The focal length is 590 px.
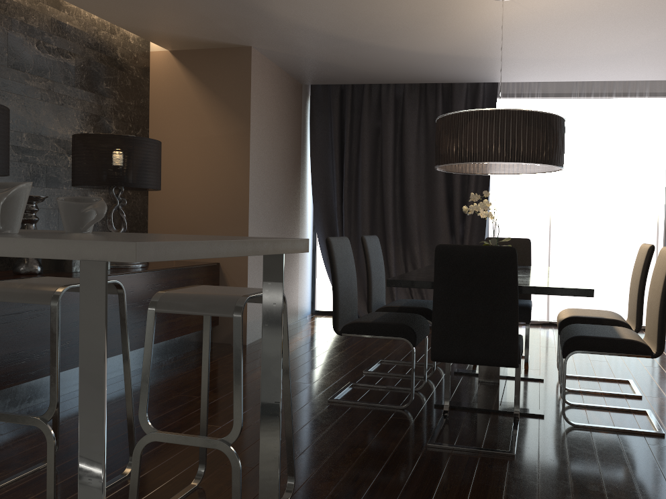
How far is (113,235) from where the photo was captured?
1.66 meters

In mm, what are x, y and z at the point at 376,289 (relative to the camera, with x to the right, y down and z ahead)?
(310, 285, 4209)

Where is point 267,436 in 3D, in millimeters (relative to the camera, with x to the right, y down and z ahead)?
(-195, 563, 1818)

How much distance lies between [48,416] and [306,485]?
0.97 metres

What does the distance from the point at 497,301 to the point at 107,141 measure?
116 inches

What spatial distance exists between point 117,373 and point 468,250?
2.63 metres

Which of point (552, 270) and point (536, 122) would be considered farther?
point (552, 270)

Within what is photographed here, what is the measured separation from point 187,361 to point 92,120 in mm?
1975

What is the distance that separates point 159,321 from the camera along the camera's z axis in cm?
442

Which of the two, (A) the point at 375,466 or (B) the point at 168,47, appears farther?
(B) the point at 168,47

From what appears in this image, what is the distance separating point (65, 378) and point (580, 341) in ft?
9.67

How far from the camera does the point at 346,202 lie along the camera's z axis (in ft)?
21.0

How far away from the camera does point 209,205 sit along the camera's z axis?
5.17 meters

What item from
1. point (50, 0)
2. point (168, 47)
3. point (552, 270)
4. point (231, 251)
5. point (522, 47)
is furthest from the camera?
point (168, 47)

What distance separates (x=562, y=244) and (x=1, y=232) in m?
5.55

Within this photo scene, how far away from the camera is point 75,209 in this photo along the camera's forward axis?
5.73ft

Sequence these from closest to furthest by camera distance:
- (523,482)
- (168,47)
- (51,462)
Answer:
(51,462) < (523,482) < (168,47)

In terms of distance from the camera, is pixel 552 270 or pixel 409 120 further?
pixel 409 120

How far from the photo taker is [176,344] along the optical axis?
185 inches

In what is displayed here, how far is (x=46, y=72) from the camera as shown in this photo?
14.1 feet

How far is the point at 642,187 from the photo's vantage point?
587cm

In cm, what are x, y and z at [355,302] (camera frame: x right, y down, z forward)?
(14, 33, 376)

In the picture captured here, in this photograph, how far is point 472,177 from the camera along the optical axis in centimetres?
608
